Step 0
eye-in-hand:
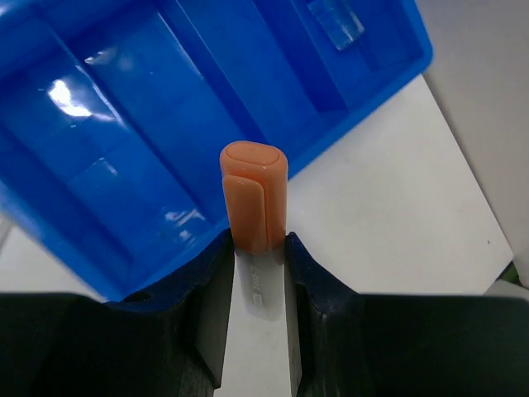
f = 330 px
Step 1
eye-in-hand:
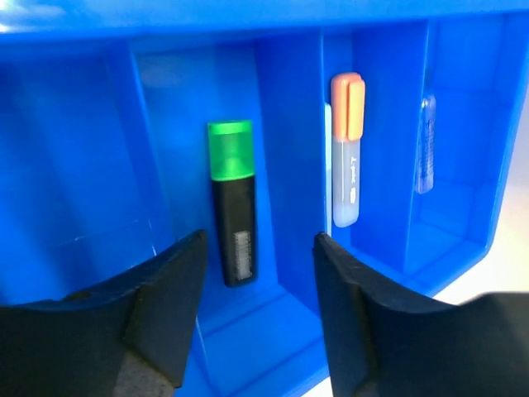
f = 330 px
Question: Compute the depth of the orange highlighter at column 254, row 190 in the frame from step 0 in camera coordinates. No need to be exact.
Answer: 11 cm

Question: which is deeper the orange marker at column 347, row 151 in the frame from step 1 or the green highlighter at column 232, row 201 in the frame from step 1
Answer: The orange marker

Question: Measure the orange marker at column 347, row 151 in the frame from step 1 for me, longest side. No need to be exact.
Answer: 12 cm

